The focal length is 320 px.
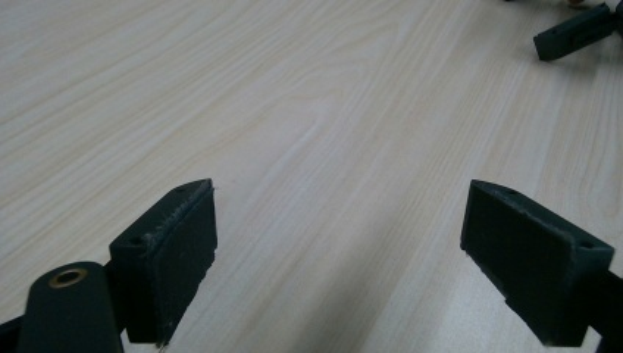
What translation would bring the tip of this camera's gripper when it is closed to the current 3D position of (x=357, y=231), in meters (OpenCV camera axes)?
(0.013, 0.019, 0.041)

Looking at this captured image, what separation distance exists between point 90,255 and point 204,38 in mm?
165

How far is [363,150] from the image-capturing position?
0.182 metres

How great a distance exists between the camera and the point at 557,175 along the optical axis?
0.179 meters

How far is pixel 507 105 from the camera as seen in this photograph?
21.0 centimetres

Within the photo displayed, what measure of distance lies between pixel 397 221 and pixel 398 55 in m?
0.135

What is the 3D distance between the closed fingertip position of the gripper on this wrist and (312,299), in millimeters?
51

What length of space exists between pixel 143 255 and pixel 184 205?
18 mm

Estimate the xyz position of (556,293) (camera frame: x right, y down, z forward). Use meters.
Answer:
(0.051, 0.025, 0.067)

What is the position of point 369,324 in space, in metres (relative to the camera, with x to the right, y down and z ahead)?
(0.024, 0.061, 0.132)

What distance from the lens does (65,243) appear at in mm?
143

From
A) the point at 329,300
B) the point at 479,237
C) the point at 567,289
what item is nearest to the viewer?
the point at 567,289

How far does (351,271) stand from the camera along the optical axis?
0.144 meters

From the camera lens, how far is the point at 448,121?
0.198 m

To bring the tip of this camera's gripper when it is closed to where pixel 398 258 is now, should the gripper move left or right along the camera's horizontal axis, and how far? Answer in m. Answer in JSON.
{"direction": "right", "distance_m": 0.031}

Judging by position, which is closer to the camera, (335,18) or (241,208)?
(241,208)

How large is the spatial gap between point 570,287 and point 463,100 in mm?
169

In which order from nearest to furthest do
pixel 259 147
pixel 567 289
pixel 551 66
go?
1. pixel 567 289
2. pixel 259 147
3. pixel 551 66

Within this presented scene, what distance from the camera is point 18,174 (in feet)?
0.532

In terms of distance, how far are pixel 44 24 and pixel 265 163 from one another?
0.693 feet

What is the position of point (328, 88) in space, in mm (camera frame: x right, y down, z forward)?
(11, -57, 209)

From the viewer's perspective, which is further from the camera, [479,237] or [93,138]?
[93,138]

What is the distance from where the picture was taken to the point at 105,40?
227 mm

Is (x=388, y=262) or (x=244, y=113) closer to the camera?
(x=388, y=262)

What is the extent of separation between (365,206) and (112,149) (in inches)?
5.50

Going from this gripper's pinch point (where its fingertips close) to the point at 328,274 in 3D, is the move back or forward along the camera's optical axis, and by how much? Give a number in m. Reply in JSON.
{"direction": "forward", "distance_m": 0.029}

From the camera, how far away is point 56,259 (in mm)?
139
